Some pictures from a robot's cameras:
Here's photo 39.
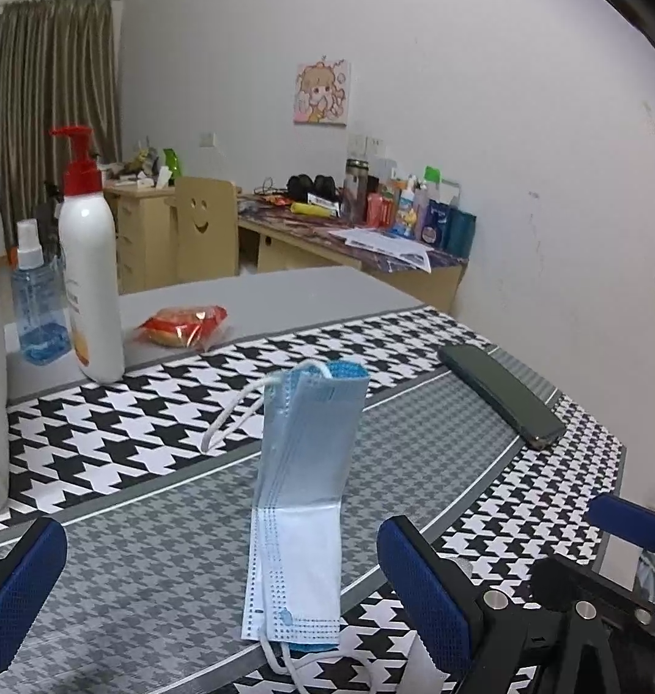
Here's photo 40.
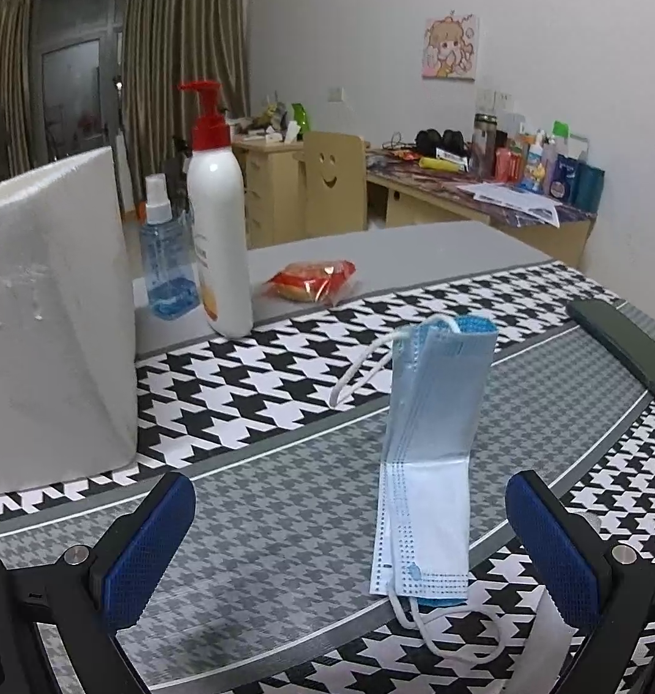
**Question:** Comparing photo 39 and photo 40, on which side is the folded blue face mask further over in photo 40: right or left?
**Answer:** Right.

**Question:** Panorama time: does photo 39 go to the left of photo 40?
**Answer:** No.

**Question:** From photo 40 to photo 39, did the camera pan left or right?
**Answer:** Right.

